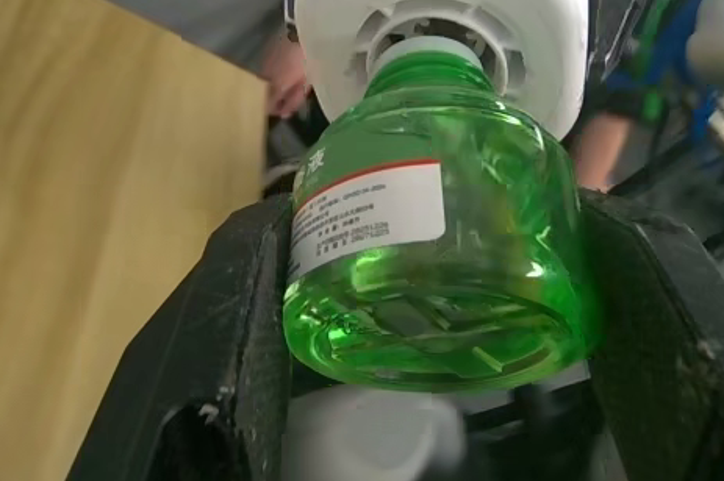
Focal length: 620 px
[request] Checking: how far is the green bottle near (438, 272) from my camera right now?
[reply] 69 mm.
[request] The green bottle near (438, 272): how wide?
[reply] 37 mm.
